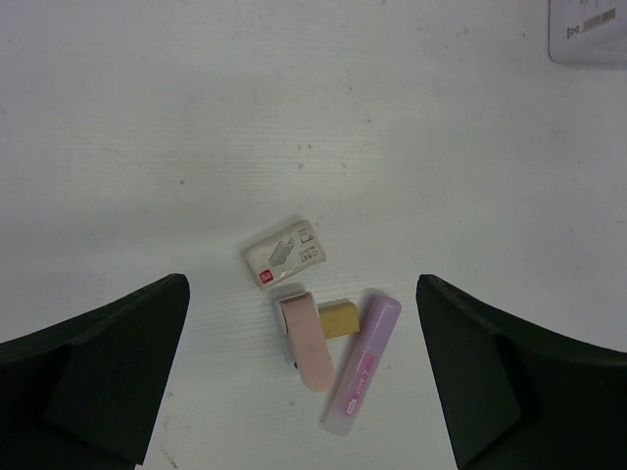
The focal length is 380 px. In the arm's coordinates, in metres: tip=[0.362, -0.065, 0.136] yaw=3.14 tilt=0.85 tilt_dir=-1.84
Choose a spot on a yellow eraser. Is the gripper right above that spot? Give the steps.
Yellow eraser: at (338, 317)
Where the gripper would land: (257, 251)
Gap right in the picture ~ 0.061 m
Gap up in the picture ~ -0.054 m
Picture right, in the arm's axes = (cos(yaw), sin(yaw)) = (cos(3.14), sin(3.14)) = (-1.000, 0.002)
Picture up, in the arm's axes = (-sin(yaw), cos(yaw)) = (-0.002, -1.000)
Move = gap right * picture right + gap up * picture up = 0.061 * (-1.000, 0.002) + (-0.054) * (-0.002, -1.000) = (-0.061, 0.054) m
New position = tip + move = (0.362, -0.065) + (-0.061, 0.054) = (0.301, -0.011) m
Distance to move = sqrt((-0.061)**2 + 0.054**2) = 0.081 m
Lined up (within 0.02 m)? 0.081 >= 0.02, so no
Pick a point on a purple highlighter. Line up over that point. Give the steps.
Purple highlighter: at (384, 312)
Where the gripper would land: (257, 251)
Gap right in the picture ~ 0.097 m
Gap up in the picture ~ -0.052 m
Picture right, in the arm's axes = (cos(yaw), sin(yaw)) = (cos(3.14), sin(3.14)) = (-1.000, 0.002)
Picture up, in the arm's axes = (-sin(yaw), cos(yaw)) = (-0.002, -1.000)
Move = gap right * picture right + gap up * picture up = 0.097 * (-1.000, 0.002) + (-0.052) * (-0.002, -1.000) = (-0.097, 0.052) m
New position = tip + move = (0.362, -0.065) + (-0.097, 0.052) = (0.265, -0.013) m
Distance to move = sqrt((-0.097)**2 + 0.052**2) = 0.110 m
Lined up already (within 0.02 m)? 0.110 >= 0.02, so no
